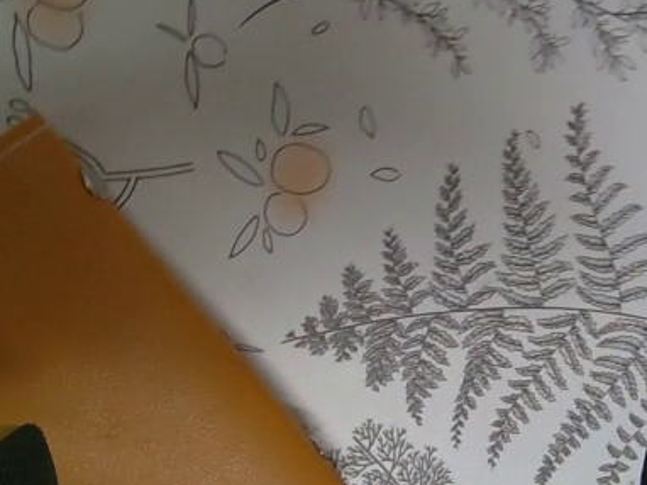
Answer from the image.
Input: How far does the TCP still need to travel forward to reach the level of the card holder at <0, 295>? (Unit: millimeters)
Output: ~33 millimeters
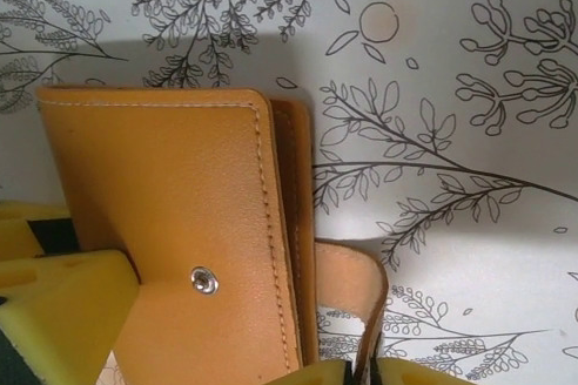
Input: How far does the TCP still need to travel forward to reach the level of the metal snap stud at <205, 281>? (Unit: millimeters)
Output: ~38 millimeters
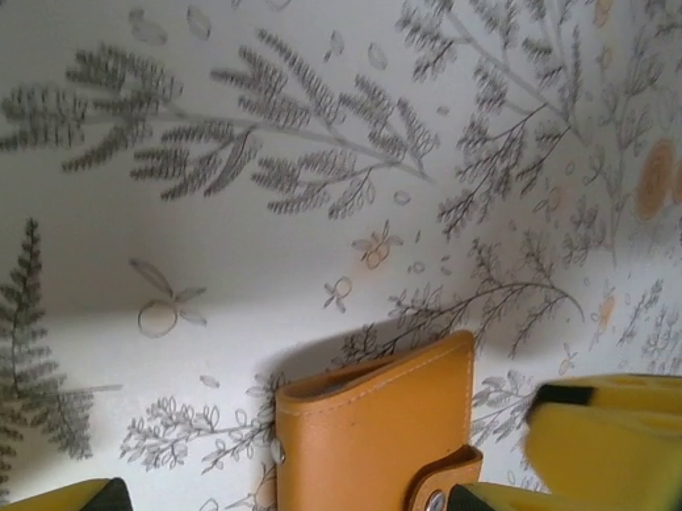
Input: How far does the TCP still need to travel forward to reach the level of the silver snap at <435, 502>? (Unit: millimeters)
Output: ~51 millimeters
